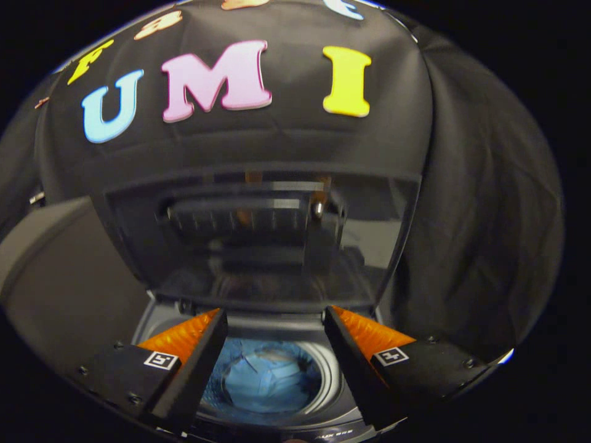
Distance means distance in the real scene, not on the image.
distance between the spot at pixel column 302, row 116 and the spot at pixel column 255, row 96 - 6.7 inches
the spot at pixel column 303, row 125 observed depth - 22.6 inches
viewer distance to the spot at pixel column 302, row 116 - 21.9 inches
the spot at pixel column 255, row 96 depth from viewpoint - 19.4 inches
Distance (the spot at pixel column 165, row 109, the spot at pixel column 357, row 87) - 26.0 inches
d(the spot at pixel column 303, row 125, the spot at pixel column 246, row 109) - 7.6 inches
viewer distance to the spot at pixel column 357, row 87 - 19.9 inches
